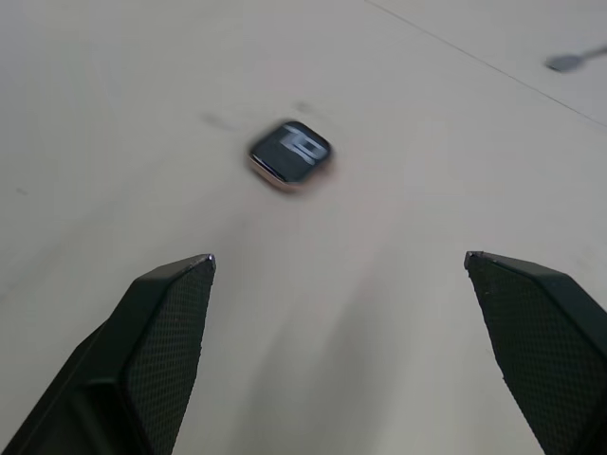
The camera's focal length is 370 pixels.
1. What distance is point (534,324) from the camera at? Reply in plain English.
Point (534,324) lies at roughly 72 millimeters from the camera.
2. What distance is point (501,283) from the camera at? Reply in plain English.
Point (501,283) lies at roughly 86 millimeters from the camera.
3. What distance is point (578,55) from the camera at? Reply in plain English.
Point (578,55) lies at roughly 354 millimeters from the camera.
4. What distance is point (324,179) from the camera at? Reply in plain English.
Point (324,179) lies at roughly 206 millimeters from the camera.
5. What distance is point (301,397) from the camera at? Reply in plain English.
Point (301,397) lies at roughly 144 millimeters from the camera.
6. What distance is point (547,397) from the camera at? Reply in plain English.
Point (547,397) lies at roughly 69 millimeters from the camera.
